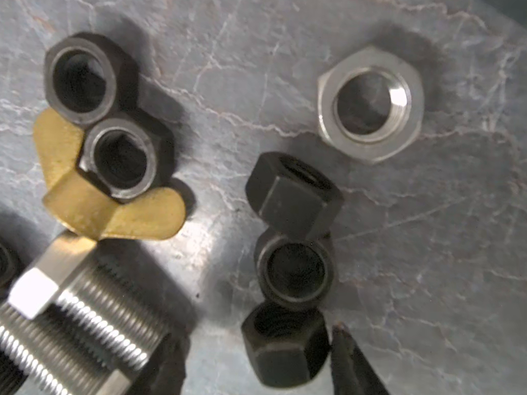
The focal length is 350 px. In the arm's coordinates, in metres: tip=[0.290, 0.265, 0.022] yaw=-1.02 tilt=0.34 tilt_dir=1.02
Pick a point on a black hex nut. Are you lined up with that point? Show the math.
Black hex nut: pixel (284, 347)
Where the gripper would land: (264, 361)
Offset right in the image: about 0.005 m
Offset up in the image: about 0.008 m
Image right, in the arm's axes = (cos(yaw), sin(yaw)) = (cos(-1.02), sin(-1.02)) = (0.523, -0.852)
Image up, in the arm's axes = (-sin(yaw), cos(yaw)) = (0.852, 0.523)
Move = offset right * image right + offset up * image up = 0.005 * (0.523, -0.852) + 0.008 * (0.852, 0.523) = (0.009, 0.000) m
Target = tip + move = (0.290, 0.265) + (0.009, 0.000) = (0.299, 0.265) m
Distance to move = sqrt(0.009^2 + 0.000^2) = 0.009 m
Lined up (within 0.02 m)? 0.009 < 0.02, so yes
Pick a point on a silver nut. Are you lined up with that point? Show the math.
Silver nut: pixel (368, 103)
Where the gripper would land: (264, 361)
Offset right in the image: about 0.025 m
Offset up in the image: about 0.066 m
Image right, in the arm's axes = (cos(yaw), sin(yaw)) = (cos(-1.02), sin(-1.02)) = (0.523, -0.852)
Image up, in the arm's axes = (-sin(yaw), cos(yaw)) = (0.852, 0.523)
Move = offset right * image right + offset up * image up = 0.025 * (0.523, -0.852) + 0.066 * (0.852, 0.523) = (0.069, 0.013) m
Target = tip + move = (0.290, 0.265) + (0.069, 0.013) = (0.359, 0.278) m
Distance to move = sqrt(0.069^2 + 0.013^2) = 0.070 m
Lined up (within 0.02 m)? 0.070 >= 0.02, so no
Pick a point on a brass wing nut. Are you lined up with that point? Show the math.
Brass wing nut: pixel (111, 202)
Where the gripper would land: (264, 361)
Offset right in the image: about -0.042 m
Offset up in the image: about 0.040 m
Image right, in the arm's axes = (cos(yaw), sin(yaw)) = (cos(-1.02), sin(-1.02)) = (0.523, -0.852)
Image up, in the arm's axes = (-sin(yaw), cos(yaw)) = (0.852, 0.523)
Move = offset right * image right + offset up * image up = -0.042 * (0.523, -0.852) + 0.040 * (0.852, 0.523) = (0.012, 0.057) m
Target = tip + move = (0.290, 0.265) + (0.012, 0.057) = (0.302, 0.322) m
Distance to move = sqrt(0.012^2 + 0.057^2) = 0.058 m
Lined up (within 0.02 m)? 0.058 >= 0.02, so no
